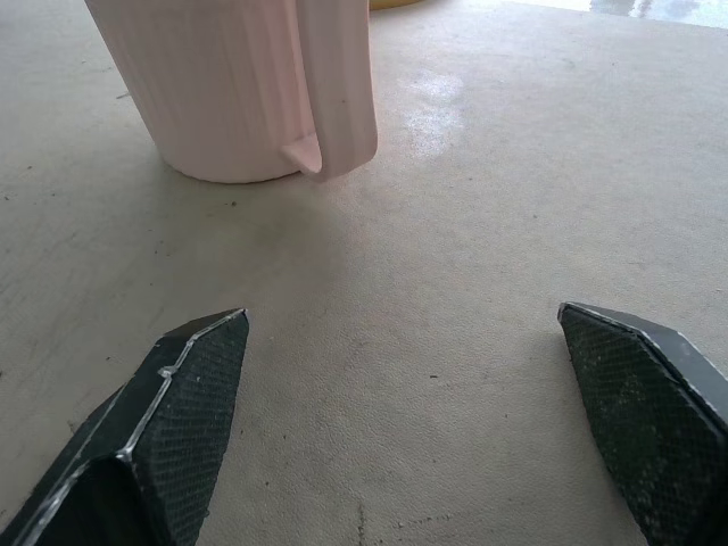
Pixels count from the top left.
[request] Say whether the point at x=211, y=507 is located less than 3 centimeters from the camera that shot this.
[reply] no
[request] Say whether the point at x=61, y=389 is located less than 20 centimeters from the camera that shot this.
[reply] yes
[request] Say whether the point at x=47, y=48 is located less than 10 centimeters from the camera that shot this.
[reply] no
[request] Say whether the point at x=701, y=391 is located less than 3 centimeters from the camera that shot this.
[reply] no
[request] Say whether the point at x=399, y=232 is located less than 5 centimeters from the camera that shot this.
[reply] no
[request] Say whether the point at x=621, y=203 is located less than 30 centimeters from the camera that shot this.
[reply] yes
